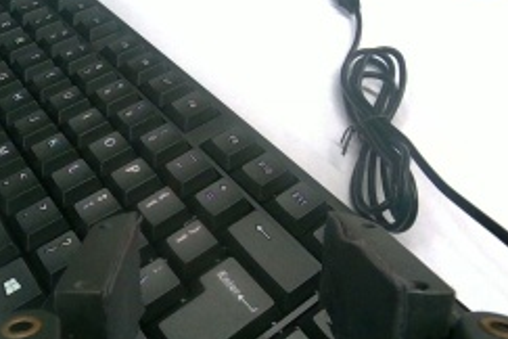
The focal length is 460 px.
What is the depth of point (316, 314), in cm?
13.8
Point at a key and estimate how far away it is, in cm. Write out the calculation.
Location: (262, 241)
Opposite edges: (243, 219), (308, 295)
Apparent size = sqrt((308 - 243)^2 + (295 - 219)^2) = 100 px
Actual size: about 3.4 cm
Depth = focal length * actual size / apparent size = 460 * 3.4 / 100 = 15.6 cm
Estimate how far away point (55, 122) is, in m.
0.200
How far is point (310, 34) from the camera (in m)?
0.267
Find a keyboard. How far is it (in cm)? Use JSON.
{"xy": [57, 132], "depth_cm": 19.1}
